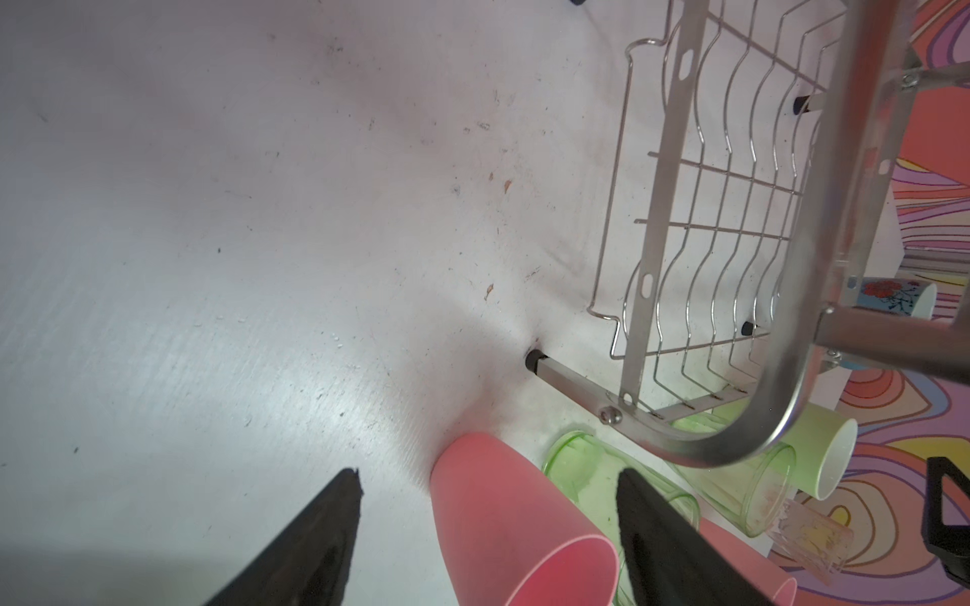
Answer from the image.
Turn the picture a quarter turn clockwise: would the opaque pink tumbler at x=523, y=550 be below or above the green cup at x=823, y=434?
=> above
To centre the green cup in view, should the wrist camera pan right or left?
=> right
